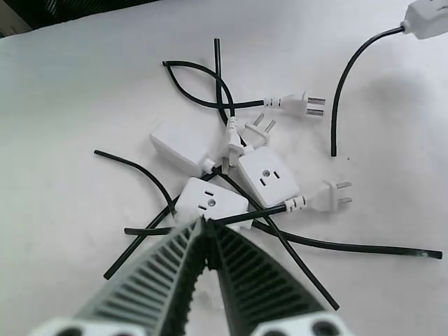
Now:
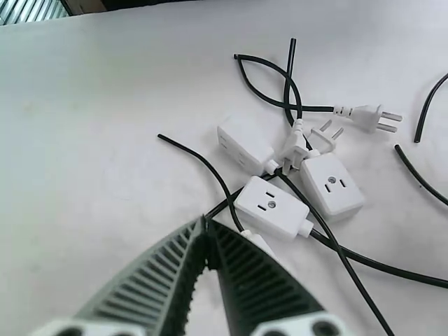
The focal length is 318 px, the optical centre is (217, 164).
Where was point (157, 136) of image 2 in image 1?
[94, 152]
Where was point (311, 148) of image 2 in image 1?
[245, 144]
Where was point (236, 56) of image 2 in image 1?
[164, 63]
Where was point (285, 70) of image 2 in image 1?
[214, 71]
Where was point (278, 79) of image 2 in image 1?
[209, 80]
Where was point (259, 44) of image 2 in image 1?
[186, 48]
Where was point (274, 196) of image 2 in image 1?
[212, 194]
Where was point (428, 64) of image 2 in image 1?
[345, 47]
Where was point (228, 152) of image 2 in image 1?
[166, 158]
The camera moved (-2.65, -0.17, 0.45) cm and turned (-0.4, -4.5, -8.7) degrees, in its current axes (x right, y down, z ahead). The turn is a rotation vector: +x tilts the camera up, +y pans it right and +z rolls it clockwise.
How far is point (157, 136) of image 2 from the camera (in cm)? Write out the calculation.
Same point in image 1: (94, 152)
Lens distortion: small
Corrected for the turn = (94, 152) rotated by (0.4, 4.5, 8.7) degrees = (125, 134)
Disparity in x = 125 - 157 = -32 px
Pixels from centre = 125 - 217 = -92 px
Depth = (focal length * move right - pixels from centre * move ahead) / disparity = (318 * (-2.65) - (-92) * 0.45) / (-32) = (-842.7 - (-41.4)) / (-32) = -801.3 / (-32) = 25.0 cm
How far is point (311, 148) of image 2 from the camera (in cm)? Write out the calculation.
Same point in image 1: (245, 144)
Lens distortion: small
Corrected for the turn = (245, 144) rotated by (0.4, 4.5, 8.7) degrees = (273, 148)
Disparity in x = 273 - 311 = -38 px
Pixels from centre = 273 - 217 = 56 px
Depth = (focal length * move right - pixels from centre * move ahead) / disparity = (318 * (-2.65) - 56 * 0.45) / (-38) = (-842.7 - 25.2) / (-38) = -867.9 / (-38) = 22.8 cm
